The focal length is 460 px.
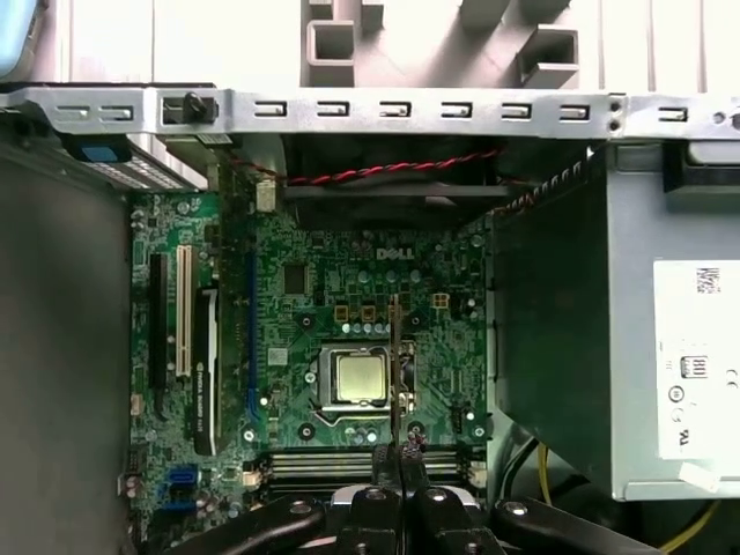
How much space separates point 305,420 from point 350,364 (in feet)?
0.163

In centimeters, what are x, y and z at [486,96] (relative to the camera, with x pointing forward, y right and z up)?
(16.4, 4.2, 6.7)

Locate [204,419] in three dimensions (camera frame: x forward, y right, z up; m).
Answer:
(0.242, -0.087, -0.072)

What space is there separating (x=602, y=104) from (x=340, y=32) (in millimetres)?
194

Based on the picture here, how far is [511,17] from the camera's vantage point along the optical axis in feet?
1.103

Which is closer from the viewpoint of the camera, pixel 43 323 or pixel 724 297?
pixel 724 297

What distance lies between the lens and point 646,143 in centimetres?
17.6

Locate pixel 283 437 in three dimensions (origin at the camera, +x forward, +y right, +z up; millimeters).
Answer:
(313, -58, -105)

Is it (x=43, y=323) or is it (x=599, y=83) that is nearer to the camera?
(x=43, y=323)

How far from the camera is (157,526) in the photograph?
0.301m

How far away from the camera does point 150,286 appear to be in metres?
0.306

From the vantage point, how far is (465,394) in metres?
0.318

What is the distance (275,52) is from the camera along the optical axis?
33.3cm

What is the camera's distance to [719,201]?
0.180 m

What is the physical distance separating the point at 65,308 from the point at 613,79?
402mm

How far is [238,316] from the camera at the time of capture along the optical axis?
0.275 m

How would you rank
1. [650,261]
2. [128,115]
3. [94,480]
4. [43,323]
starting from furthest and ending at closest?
[94,480] → [43,323] → [650,261] → [128,115]

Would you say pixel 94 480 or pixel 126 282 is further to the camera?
pixel 126 282

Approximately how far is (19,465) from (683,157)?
0.316m

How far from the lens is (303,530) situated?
10.1 cm

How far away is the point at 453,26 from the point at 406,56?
0.042 m

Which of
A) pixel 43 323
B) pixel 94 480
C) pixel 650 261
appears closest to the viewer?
pixel 650 261

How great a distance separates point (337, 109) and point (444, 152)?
4.4 centimetres
